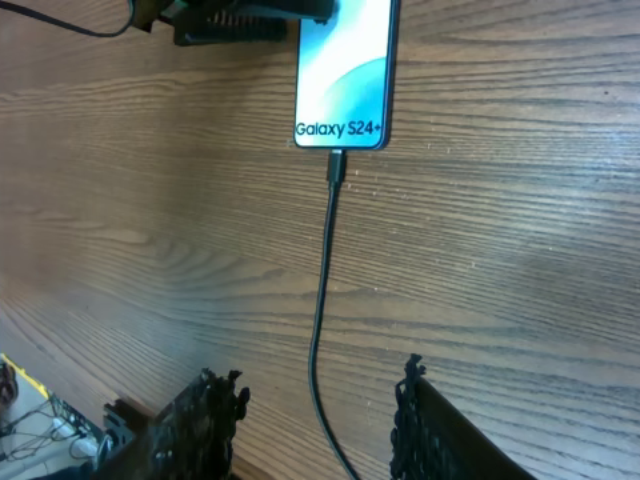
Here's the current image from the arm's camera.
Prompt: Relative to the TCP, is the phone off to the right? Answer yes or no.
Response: Yes

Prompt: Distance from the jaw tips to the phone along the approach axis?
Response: Projected onto the approach axis, the distance from the fingertips to the phone comes to 24.1 centimetres.

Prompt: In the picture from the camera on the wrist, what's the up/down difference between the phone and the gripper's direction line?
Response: According to the wrist camera, the phone sits relative to the claw's center line at 6.7 centimetres up.

